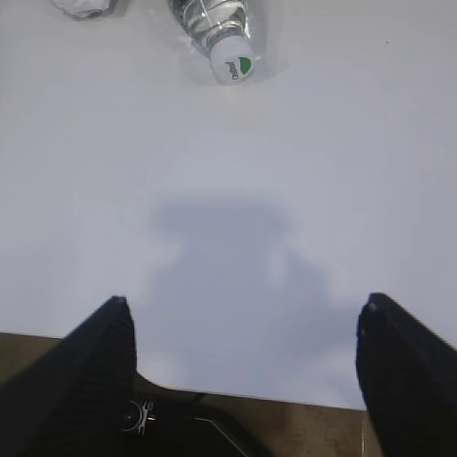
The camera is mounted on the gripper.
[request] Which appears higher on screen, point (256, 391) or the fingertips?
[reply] the fingertips
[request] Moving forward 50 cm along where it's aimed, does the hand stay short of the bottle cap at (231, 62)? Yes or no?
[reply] no
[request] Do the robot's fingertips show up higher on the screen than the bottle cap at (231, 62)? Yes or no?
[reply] no
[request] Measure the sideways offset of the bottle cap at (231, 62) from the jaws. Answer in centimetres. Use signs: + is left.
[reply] +0.3
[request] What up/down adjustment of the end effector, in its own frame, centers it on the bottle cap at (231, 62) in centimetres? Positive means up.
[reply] +3.0
